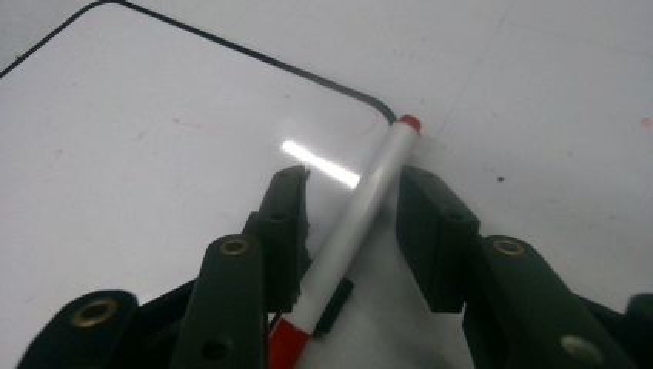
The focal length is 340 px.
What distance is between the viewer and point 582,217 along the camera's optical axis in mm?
105

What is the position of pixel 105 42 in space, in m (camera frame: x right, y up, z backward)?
(-0.118, 0.076, -0.178)

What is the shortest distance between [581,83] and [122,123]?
0.190m

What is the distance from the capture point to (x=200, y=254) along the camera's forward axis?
0.374ft

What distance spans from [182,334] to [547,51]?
16.2 centimetres

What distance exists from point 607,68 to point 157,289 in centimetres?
18.4

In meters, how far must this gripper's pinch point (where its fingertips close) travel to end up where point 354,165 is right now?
0.016

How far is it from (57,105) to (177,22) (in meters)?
0.072

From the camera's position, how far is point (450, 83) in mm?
136

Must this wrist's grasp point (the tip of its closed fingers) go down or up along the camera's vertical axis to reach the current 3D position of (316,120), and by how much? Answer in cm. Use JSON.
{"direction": "up", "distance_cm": 3.2}

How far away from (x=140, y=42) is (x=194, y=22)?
0.097 ft

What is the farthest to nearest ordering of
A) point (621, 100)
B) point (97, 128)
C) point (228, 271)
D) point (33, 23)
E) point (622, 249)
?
point (33, 23) > point (97, 128) > point (621, 100) > point (622, 249) > point (228, 271)

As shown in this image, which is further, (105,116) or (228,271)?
(105,116)

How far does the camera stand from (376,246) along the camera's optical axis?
11.0 cm

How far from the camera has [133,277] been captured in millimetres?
114

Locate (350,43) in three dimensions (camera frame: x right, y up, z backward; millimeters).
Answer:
(11, 65, -155)

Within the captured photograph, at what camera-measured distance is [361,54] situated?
0.151m

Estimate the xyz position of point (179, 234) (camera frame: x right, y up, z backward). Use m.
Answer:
(-0.052, -0.018, -0.119)

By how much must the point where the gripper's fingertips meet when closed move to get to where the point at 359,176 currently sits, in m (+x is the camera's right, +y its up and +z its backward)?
(0.003, 0.009, -0.006)

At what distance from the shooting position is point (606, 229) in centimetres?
10.2

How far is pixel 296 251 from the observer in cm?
7.5

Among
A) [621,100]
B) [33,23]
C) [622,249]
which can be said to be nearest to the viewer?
[622,249]

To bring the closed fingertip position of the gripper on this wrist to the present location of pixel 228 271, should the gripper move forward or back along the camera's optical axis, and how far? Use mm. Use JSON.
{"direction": "back", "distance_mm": 51}

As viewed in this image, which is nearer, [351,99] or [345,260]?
[345,260]

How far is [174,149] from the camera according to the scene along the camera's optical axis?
13.7 cm

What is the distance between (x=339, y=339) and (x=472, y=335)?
4.4cm

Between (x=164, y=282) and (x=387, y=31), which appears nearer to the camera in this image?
(x=164, y=282)
